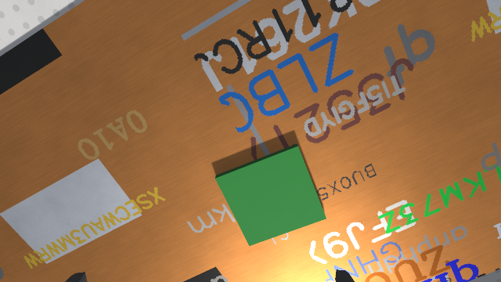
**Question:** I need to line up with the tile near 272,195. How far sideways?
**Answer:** Just about 1.1 in to the right.

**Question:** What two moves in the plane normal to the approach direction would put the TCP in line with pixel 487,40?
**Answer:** Translate 6.2 in to the right and 2.7 in up.

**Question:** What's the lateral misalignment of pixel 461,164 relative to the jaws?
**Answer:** Something like 6.3 in to the right.

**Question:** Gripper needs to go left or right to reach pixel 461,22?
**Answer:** Easy: right.

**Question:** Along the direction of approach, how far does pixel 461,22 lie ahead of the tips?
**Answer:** Around 4.5 in to go.

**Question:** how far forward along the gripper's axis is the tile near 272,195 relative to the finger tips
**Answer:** About 4.3 in along the axis.

